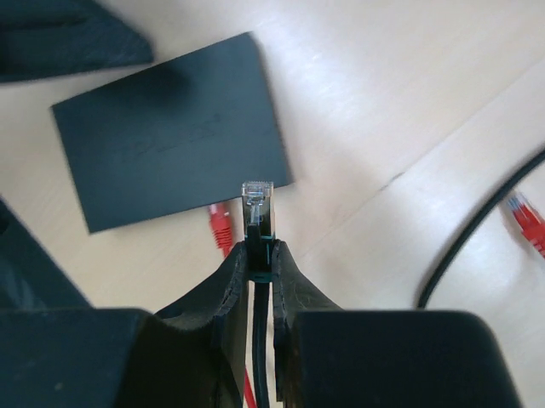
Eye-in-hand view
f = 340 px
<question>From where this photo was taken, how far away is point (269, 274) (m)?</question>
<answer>0.102 meters</answer>
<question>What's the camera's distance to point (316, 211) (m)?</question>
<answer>0.237 meters</answer>
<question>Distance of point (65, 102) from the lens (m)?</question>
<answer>0.246 meters</answer>
